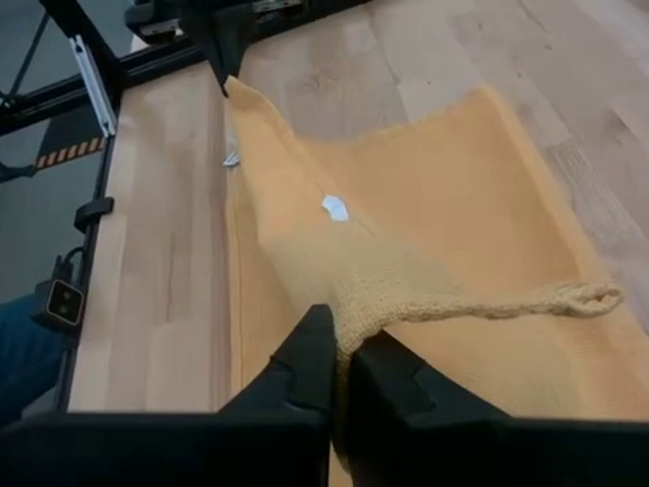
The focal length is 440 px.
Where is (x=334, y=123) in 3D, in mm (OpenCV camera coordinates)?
(11, -148, 549)

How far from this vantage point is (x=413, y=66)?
1.866ft

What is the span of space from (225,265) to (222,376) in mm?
122

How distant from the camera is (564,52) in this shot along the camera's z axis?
519 mm

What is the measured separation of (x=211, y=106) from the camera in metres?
0.634

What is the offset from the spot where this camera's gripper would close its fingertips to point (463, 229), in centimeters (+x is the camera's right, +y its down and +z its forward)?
(12.7, -3.3, 31.7)

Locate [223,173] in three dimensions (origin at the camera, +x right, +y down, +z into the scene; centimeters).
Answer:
(-12.8, -8.8, 55.0)

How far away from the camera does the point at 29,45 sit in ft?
9.733

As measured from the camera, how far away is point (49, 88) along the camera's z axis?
0.753 m

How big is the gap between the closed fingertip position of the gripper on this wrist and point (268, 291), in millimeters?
335

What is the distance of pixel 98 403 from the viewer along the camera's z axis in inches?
16.53

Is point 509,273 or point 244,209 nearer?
point 509,273

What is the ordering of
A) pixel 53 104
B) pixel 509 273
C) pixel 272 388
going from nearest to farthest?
1. pixel 272 388
2. pixel 509 273
3. pixel 53 104

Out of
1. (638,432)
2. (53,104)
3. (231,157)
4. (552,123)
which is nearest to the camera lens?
(638,432)

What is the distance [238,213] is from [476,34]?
0.380m

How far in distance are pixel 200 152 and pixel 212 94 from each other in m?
0.121

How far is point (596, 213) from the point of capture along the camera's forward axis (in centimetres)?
40.4

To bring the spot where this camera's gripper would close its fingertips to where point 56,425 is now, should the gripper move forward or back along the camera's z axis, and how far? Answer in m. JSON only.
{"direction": "back", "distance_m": 0.076}

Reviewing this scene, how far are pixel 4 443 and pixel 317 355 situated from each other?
1.96 inches

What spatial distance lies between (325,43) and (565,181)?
15.41 inches

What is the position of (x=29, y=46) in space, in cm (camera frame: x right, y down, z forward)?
(-208.6, -139.0, 295.2)

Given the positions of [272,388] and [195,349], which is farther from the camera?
[195,349]

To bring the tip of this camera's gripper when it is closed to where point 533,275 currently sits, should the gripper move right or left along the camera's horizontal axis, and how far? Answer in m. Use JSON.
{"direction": "right", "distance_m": 0.174}

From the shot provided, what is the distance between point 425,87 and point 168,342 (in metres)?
0.419

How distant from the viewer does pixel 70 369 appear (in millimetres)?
449

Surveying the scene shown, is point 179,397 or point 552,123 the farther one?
point 552,123

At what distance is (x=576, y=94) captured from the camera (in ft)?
1.578
